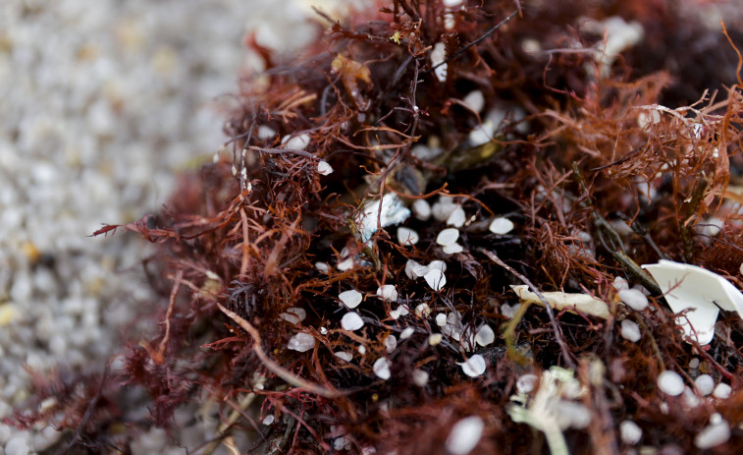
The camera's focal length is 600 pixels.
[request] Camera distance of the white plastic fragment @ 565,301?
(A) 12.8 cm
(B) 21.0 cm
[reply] A
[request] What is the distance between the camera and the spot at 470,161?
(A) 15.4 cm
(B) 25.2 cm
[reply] A
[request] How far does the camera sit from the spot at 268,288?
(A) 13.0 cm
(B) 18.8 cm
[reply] A
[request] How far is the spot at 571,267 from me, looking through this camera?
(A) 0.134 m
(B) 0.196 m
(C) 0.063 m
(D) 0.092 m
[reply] A
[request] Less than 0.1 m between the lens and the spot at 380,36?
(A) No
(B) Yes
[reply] A
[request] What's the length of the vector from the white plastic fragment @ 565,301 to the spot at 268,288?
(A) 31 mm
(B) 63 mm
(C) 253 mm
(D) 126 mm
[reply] B
